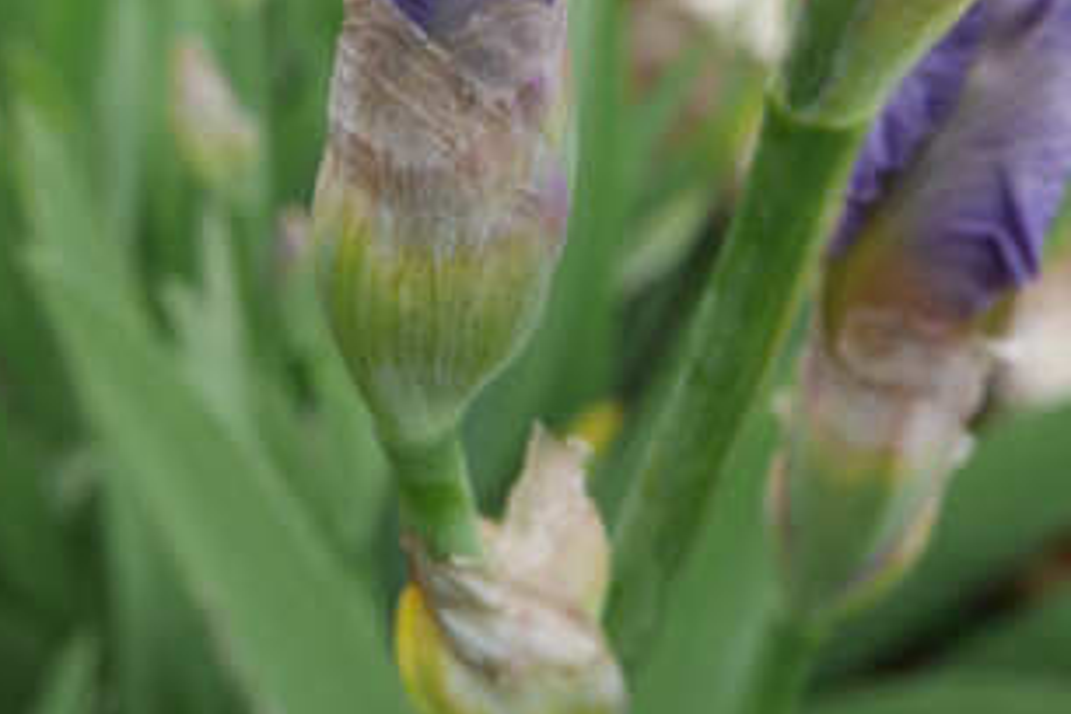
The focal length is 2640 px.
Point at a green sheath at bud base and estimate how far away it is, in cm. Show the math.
Position in the image: (442, 201)
Opposite edges: (407, 449), (481, 8)
Apparent size = sqrt((481 - 407)^2 + (449 - 8)^2) = 447 px
True size ≈ 3.6 cm
Depth = focal length * true size / apparent size = 2640 * 3.6 / 447 = 21.3 cm
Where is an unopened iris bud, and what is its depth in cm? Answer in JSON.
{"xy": [456, 57], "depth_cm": 20.8}
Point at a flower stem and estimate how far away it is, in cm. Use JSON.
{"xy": [435, 498], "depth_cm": 23.1}
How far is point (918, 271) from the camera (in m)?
0.27
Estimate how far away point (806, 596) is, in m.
0.29
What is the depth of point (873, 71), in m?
0.22
